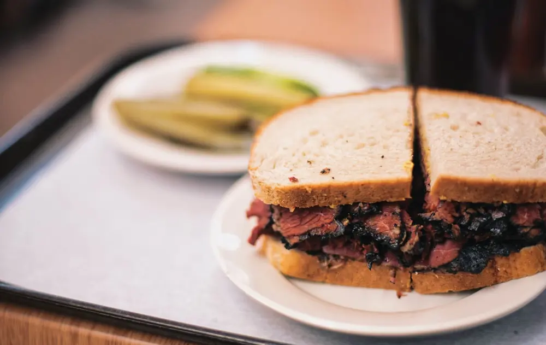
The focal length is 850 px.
### Guess the length of the white plate at (183, 69). Report lengths in meters.
0.173 metres

### What distance separates the bottom bread slice at (332, 273) from the camera, in meters?
0.361 metres

### Which of these two is further from the camera: the sandwich half at (337, 189), the white plate at (183, 69)?
the white plate

### Any idea how wide the sandwich half at (337, 189) is, in meters?
0.066 metres

